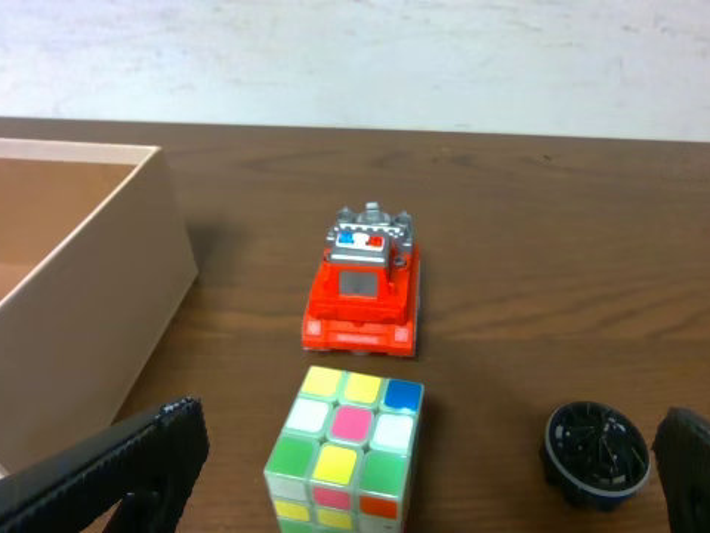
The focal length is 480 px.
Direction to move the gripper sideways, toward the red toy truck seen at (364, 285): left.
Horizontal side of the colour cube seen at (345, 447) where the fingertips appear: right
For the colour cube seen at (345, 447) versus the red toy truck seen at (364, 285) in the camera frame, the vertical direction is down.
